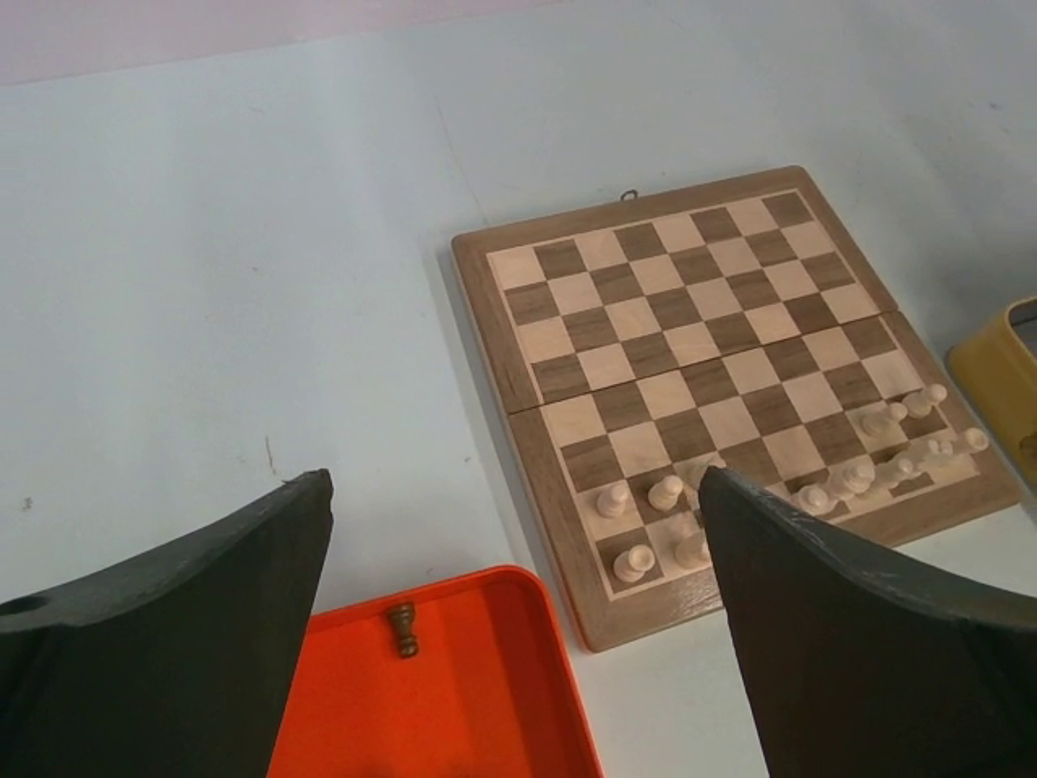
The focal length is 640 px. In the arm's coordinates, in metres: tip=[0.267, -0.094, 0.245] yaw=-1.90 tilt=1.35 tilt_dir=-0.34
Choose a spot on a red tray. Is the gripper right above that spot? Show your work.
Red tray: pixel (483, 704)
Spot straight below the gripper: (498, 612)
Error right in the image ≈ -0.007 m
Error up in the image ≈ -0.047 m
Image right, in the arm's axes = (cos(yaw), sin(yaw)) = (cos(-1.90), sin(-1.90)) = (-0.323, -0.946)
Image up, in the arm's axes = (-sin(yaw), cos(yaw)) = (0.946, -0.323)
Move = error right * image right + error up * image up = -0.007 * (-0.323, -0.946) + (-0.047) * (0.946, -0.323) = (-0.042, 0.022) m
New position = tip + move = (0.267, -0.094) + (-0.042, 0.022) = (0.225, -0.072) m
Length of the move = sqrt((-0.042)^2 + 0.022^2) = 0.047 m
Lined up (within 0.02 m)? 0.047 >= 0.02, so no
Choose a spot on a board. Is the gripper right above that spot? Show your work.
Board: pixel (665, 333)
Spot straight below the gripper: (498, 612)
Error right in the image ≈ 0.108 m
Error up in the image ≈ 0.174 m
Image right, in the arm's axes = (cos(yaw), sin(yaw)) = (cos(-1.90), sin(-1.90)) = (-0.323, -0.946)
Image up, in the arm's axes = (-sin(yaw), cos(yaw)) = (0.946, -0.323)
Move = error right * image right + error up * image up = 0.108 * (-0.323, -0.946) + 0.174 * (0.946, -0.323) = (0.130, -0.158) m
New position = tip + move = (0.267, -0.094) + (0.130, -0.158) = (0.397, -0.252) m
Length of the move = sqrt(0.130^2 + (-0.158)^2) = 0.205 m
Lined up (within 0.02 m)? 0.205 >= 0.02, so no
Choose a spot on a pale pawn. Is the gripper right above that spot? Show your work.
Pale pawn: pixel (635, 559)
Spot straight below the gripper: (498, 612)
Error right in the image ≈ 0.070 m
Error up in the image ≈ 0.020 m
Image right, in the arm's axes = (cos(yaw), sin(yaw)) = (cos(-1.90), sin(-1.90)) = (-0.323, -0.946)
Image up, in the arm's axes = (-sin(yaw), cos(yaw)) = (0.946, -0.323)
Move = error right * image right + error up * image up = 0.070 * (-0.323, -0.946) + 0.020 * (0.946, -0.323) = (-0.004, -0.073) m
New position = tip + move = (0.267, -0.094) + (-0.004, -0.073) = (0.263, -0.167) m
Length of the move = sqrt((-0.004)^2 + (-0.073)^2) = 0.073 m
Lined up (within 0.02 m)? 0.073 >= 0.02, so no
